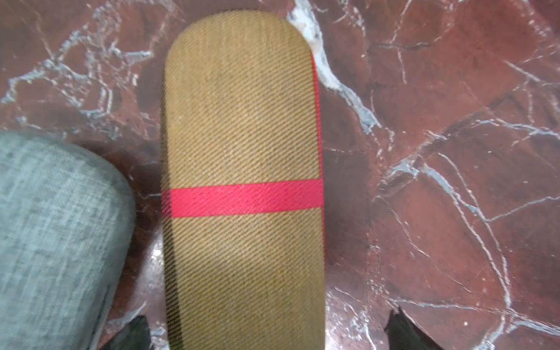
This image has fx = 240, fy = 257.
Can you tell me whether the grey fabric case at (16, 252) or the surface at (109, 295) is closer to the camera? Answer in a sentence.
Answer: Weighing the grey fabric case at (16, 252) against the surface at (109, 295) for camera distance, the nearer is the grey fabric case at (16, 252).
